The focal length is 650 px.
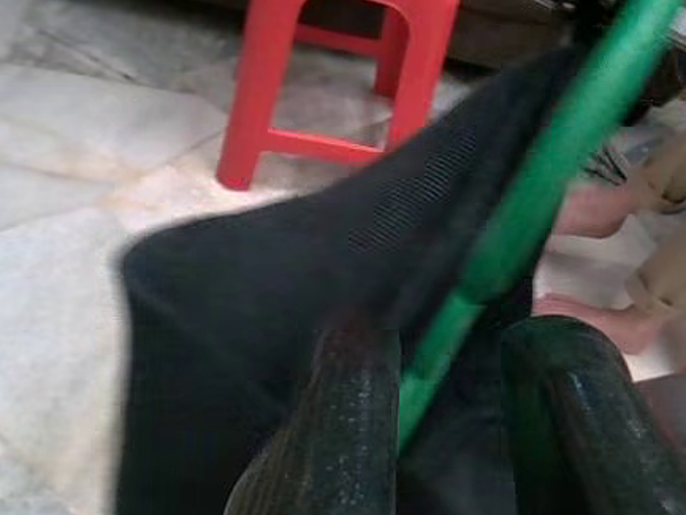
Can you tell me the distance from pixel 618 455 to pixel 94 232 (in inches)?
38.76

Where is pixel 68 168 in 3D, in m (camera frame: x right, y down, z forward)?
(-0.413, -0.132, 1.012)

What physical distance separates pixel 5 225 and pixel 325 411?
0.98 m

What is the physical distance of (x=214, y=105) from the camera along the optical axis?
1187 mm

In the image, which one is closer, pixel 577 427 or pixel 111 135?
pixel 577 427

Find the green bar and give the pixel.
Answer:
(525, 194)

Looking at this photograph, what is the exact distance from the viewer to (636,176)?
37.38 inches

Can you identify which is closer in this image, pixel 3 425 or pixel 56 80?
pixel 3 425

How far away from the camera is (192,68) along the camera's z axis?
4.018 ft

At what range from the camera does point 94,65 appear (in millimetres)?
1150

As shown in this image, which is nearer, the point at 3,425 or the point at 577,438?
the point at 577,438

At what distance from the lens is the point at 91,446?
79.4cm

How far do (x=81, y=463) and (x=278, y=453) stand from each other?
0.81 meters

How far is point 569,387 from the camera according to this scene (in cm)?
6.8

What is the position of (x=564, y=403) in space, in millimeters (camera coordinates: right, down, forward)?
(24, 16, 67)

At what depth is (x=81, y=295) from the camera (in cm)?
90.3

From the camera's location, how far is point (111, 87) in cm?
113.3
